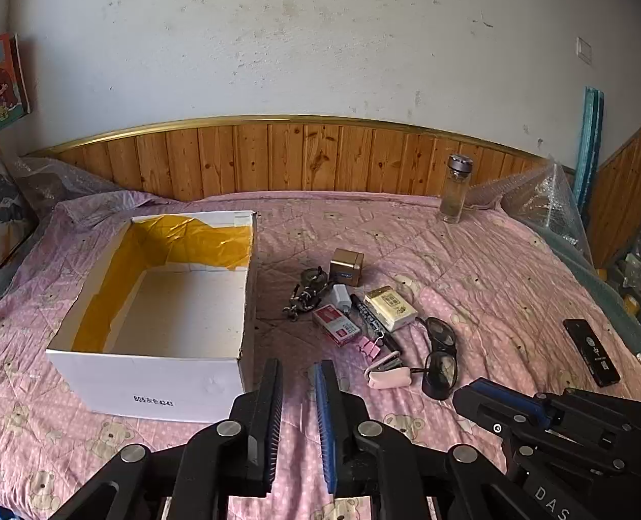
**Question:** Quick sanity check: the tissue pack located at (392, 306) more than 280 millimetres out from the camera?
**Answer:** Yes.

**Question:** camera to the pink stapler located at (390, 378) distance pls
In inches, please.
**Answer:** Roughly 14.4 inches.

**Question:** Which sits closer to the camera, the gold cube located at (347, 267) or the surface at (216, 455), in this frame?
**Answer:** The surface at (216, 455) is closer to the camera.

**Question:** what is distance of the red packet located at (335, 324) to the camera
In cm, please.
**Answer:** It's about 44.3 centimetres away.

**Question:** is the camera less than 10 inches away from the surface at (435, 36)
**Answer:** No.

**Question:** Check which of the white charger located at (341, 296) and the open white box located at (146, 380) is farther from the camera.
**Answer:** The white charger, by depth.

